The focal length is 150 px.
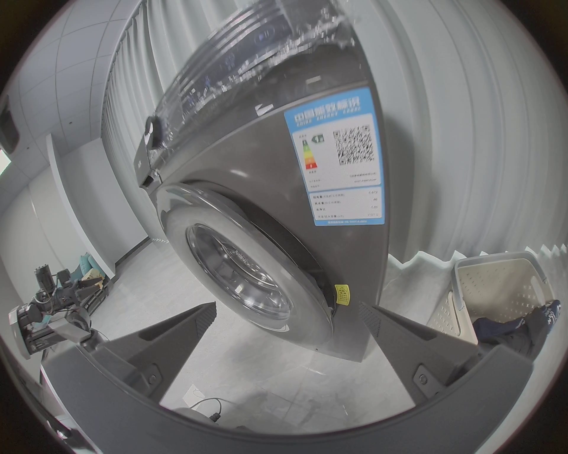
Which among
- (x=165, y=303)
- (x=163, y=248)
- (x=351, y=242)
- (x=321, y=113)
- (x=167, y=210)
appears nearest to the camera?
(x=321, y=113)

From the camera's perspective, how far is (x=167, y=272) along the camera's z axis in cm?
137.7

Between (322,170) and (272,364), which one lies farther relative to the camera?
(272,364)

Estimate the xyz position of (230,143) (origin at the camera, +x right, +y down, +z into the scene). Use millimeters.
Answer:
(-57, -88, 146)

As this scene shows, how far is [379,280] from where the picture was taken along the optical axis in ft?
0.53

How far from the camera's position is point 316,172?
0.13 m

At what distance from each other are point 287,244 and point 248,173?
93 mm

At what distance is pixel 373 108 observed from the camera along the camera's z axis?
8.0 cm

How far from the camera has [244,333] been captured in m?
0.66

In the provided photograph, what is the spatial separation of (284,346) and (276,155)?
718 mm

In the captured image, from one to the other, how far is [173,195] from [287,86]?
206mm

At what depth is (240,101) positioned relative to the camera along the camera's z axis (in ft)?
0.37

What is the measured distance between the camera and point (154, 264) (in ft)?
5.32

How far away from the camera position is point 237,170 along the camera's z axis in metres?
0.16

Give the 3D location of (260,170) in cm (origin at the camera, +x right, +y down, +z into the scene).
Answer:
(-2.4, -5.7, 15.1)

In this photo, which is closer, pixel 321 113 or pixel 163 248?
pixel 321 113

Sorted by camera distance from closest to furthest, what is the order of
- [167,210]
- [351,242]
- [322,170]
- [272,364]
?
1. [322,170]
2. [351,242]
3. [167,210]
4. [272,364]

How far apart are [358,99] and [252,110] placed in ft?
0.29

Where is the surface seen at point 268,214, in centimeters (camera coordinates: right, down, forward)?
(-1.9, -1.5, 18.2)

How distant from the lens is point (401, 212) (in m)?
0.58

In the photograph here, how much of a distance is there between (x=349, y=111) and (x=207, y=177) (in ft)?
0.61

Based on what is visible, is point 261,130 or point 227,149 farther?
point 227,149

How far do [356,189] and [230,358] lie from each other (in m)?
0.84
